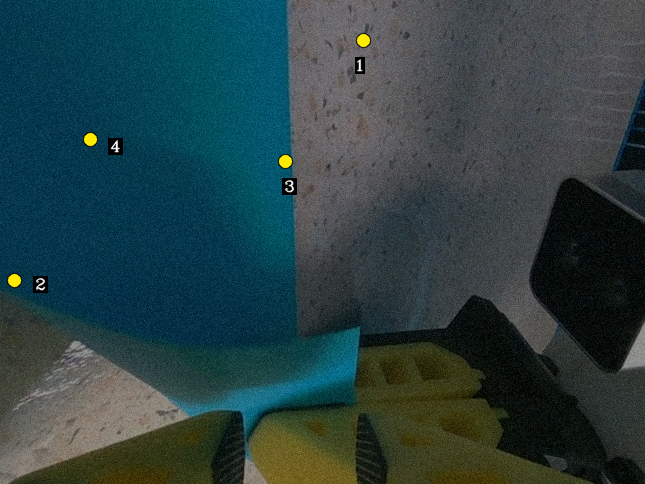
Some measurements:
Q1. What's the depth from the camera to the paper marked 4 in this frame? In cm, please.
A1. Approximately 8 cm.

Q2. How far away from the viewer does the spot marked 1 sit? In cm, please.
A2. Approximately 13 cm.

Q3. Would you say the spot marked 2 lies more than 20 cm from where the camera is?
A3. No.

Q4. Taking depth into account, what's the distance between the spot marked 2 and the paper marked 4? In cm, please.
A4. Approximately 3 cm.

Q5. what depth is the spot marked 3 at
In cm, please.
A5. Approximately 12 cm.

